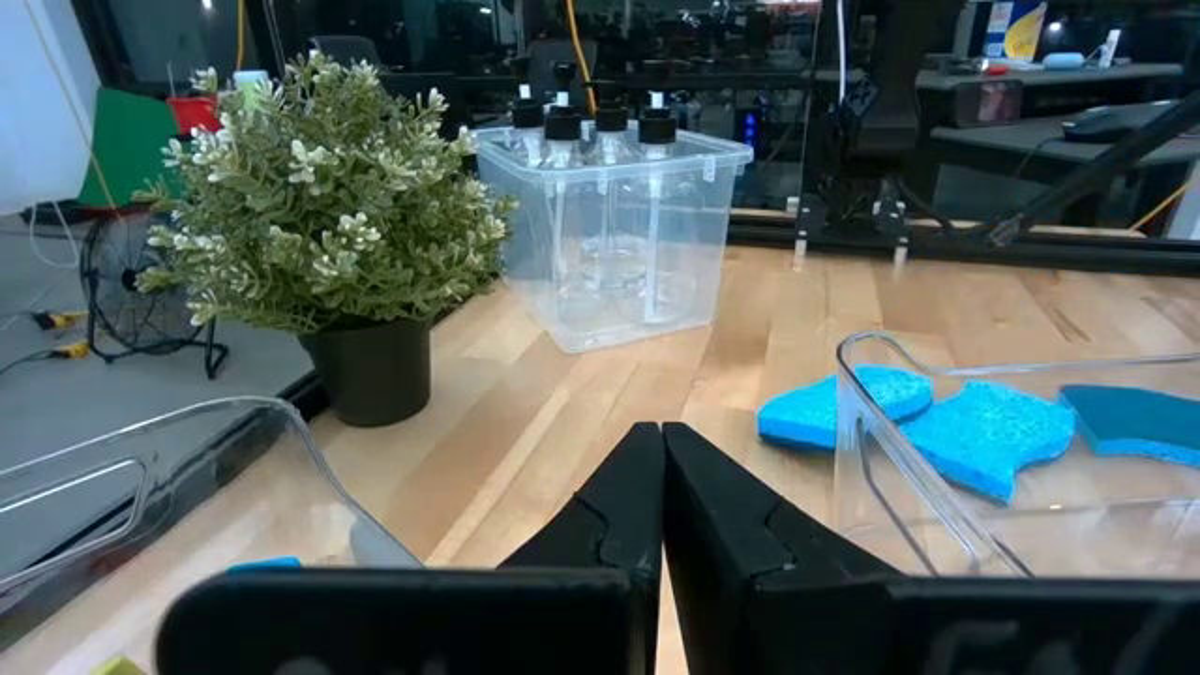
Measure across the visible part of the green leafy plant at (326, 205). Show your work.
Real size ≈ 14.6 cm
Opposite edges: (315, 330), (340, 65)
Size in the image = sqrt((340 - 315)^2 + (330 - 65)^2) = 266 px
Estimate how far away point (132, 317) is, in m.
2.517
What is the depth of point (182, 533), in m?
0.317
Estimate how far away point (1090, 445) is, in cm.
35.5
